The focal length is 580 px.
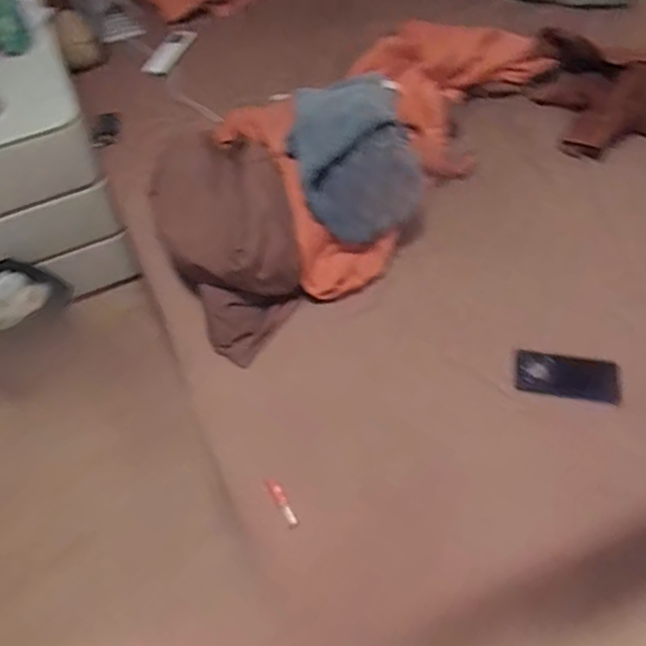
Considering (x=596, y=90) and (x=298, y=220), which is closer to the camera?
(x=298, y=220)

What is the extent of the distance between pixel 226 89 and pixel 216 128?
0.892 feet

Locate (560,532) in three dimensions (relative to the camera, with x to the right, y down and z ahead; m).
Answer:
(0.391, 0.344, 0.956)

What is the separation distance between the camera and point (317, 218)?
101.4 cm

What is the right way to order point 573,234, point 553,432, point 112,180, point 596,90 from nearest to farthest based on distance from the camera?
point 553,432
point 573,234
point 596,90
point 112,180

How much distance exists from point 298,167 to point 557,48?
75.7cm

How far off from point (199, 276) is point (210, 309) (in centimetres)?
6.1

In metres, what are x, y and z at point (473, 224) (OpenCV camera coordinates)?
(0.284, -0.187, 1.097)

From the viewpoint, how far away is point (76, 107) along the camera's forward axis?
4.611ft

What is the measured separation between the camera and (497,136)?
1.230 metres

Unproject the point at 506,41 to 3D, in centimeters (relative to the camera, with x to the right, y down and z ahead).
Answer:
(42.6, -65.3, 135.0)

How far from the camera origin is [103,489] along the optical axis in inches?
58.44

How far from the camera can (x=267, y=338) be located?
3.332 feet

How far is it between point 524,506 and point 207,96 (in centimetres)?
112.5

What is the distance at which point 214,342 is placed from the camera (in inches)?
41.23

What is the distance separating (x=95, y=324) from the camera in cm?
162.7

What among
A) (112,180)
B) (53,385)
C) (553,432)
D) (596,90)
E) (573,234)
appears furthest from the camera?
(53,385)

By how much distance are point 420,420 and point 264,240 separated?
40.2 cm

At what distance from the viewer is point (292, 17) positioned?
1.534 metres

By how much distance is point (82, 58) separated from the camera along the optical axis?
1421mm

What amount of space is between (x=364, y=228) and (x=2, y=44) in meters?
0.977

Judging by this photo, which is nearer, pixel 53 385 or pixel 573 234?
pixel 573 234
